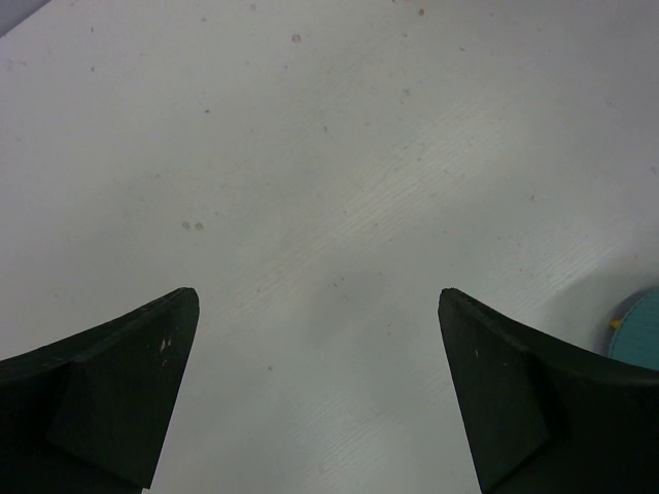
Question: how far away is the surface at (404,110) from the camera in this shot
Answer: 33 centimeters

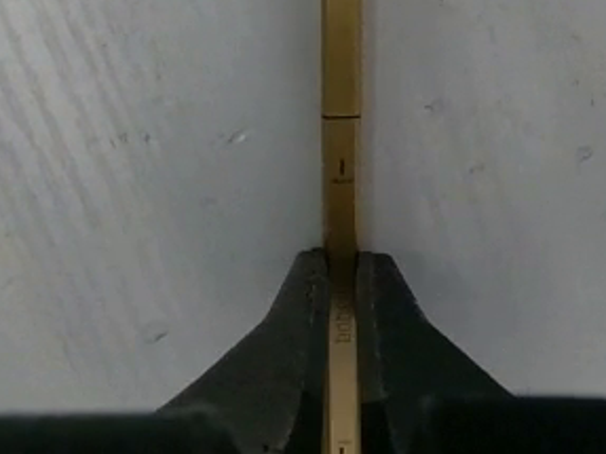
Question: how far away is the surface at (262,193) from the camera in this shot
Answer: 15 centimeters

